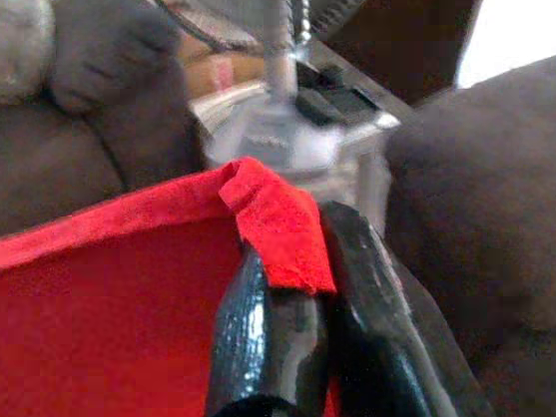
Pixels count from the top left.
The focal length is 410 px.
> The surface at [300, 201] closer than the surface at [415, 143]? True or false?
true
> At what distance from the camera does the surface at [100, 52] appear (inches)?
27.3
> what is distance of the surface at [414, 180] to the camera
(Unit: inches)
16.7
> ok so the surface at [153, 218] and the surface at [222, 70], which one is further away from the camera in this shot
surface at [222, 70]
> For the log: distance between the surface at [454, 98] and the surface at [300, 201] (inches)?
16.7
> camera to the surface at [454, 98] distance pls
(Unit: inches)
17.3
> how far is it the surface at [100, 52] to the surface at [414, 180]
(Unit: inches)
22.8
